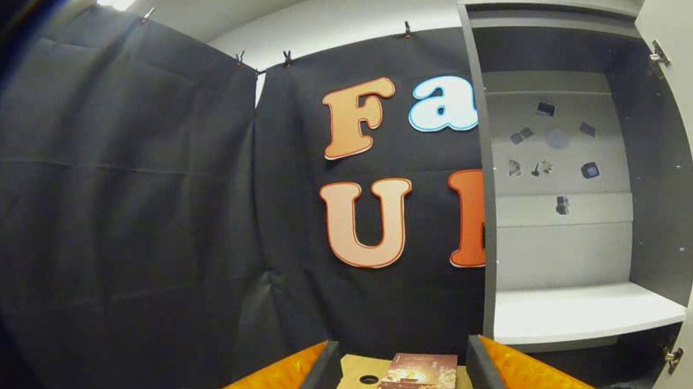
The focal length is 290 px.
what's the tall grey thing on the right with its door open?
a cabinet
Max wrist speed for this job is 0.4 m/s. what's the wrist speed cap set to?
0.4 m/s
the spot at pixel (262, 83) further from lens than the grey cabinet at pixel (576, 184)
Yes
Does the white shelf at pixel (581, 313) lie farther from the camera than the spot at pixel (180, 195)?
No
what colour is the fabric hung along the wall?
black
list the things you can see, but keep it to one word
Letters
